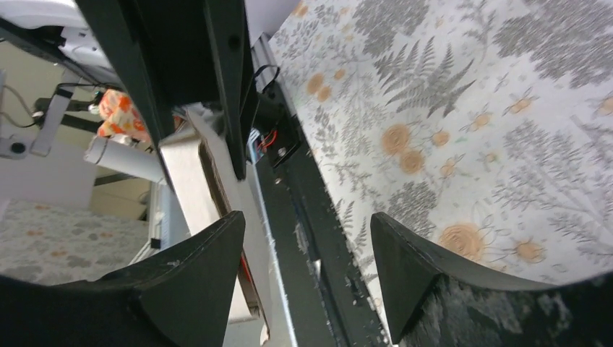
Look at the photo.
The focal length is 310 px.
**what depth is pixel x=114, y=188 at
A. 517.9 centimetres
B. 290.0 centimetres**
B. 290.0 centimetres

**From this vantage point, how far off is pixel x=225, y=159?
A. 7.4 centimetres
B. 4.7 centimetres
C. 18.7 centimetres
D. 11.8 centimetres**
C. 18.7 centimetres

**From the camera, how far is pixel x=95, y=273?
A. 110.9 centimetres
B. 191.4 centimetres**
B. 191.4 centimetres

